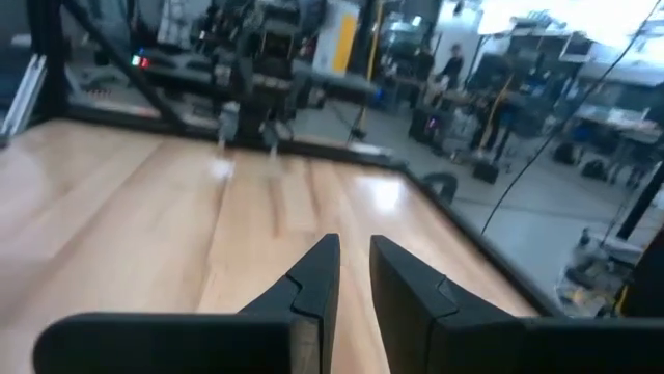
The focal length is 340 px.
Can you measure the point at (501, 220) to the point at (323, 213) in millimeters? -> 2990
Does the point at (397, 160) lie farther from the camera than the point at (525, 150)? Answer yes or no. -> no
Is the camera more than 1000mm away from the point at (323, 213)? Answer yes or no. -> no
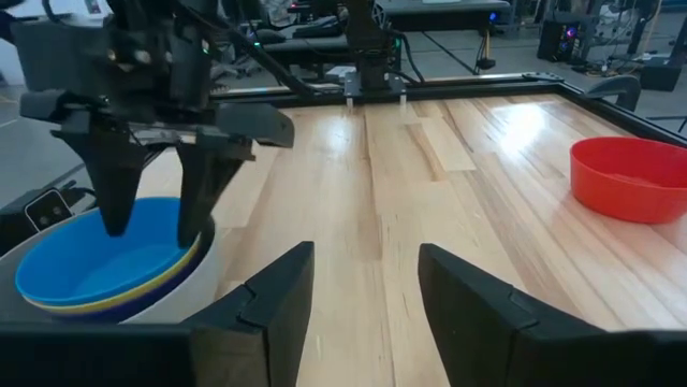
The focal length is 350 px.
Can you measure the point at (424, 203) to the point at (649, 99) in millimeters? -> 3806
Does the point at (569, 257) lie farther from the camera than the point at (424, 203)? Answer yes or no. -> no
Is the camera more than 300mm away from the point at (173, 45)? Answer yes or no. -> no
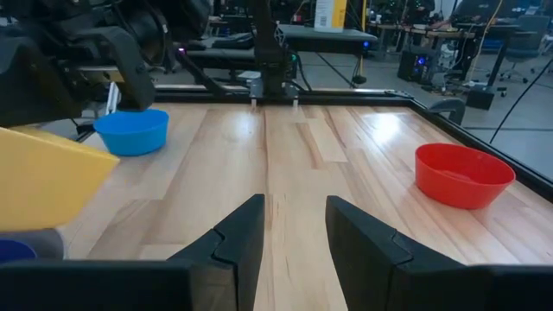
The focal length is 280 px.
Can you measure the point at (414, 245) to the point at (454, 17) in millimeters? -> 4870
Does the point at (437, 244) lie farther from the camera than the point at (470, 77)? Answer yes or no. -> no
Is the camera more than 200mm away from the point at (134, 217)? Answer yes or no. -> yes
